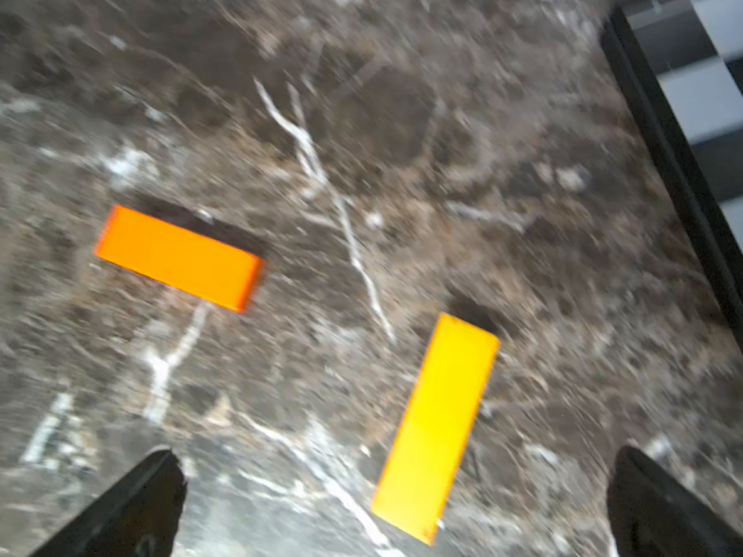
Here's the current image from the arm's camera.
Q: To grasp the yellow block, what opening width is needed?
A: About 3.0 centimetres across.
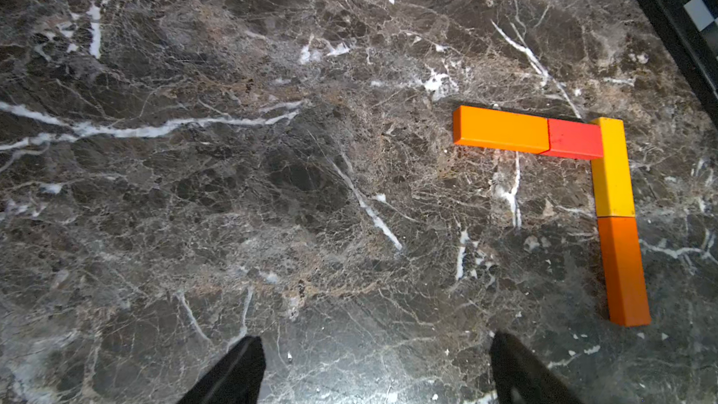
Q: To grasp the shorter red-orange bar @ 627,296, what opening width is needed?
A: About 3.4 centimetres across.
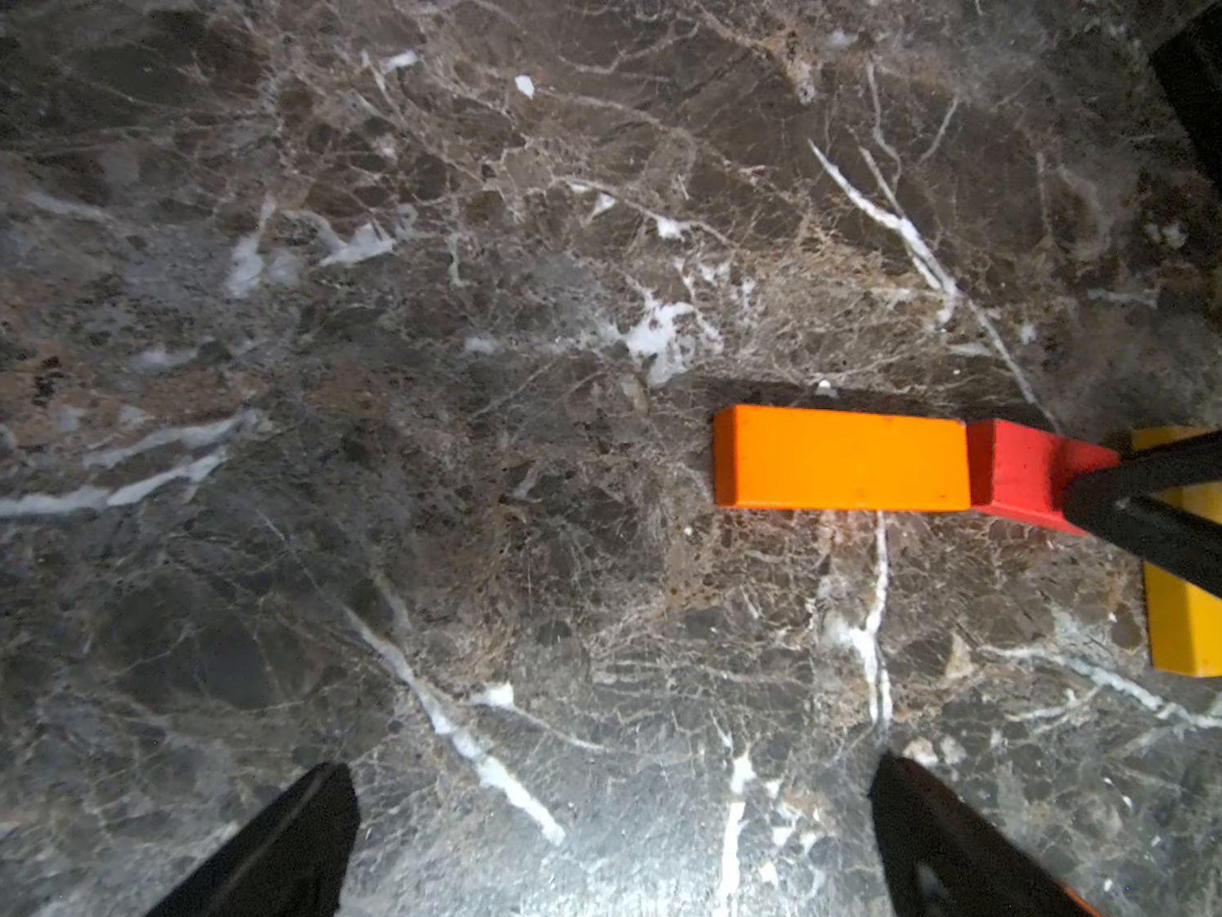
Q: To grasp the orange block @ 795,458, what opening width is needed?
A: About 2.9 centimetres across.
